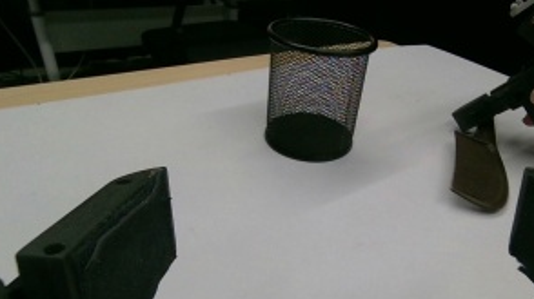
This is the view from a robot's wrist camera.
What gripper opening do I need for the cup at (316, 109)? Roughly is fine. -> 3 inches
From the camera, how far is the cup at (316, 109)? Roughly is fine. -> 12 inches
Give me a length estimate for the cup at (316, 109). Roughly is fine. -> 5 inches
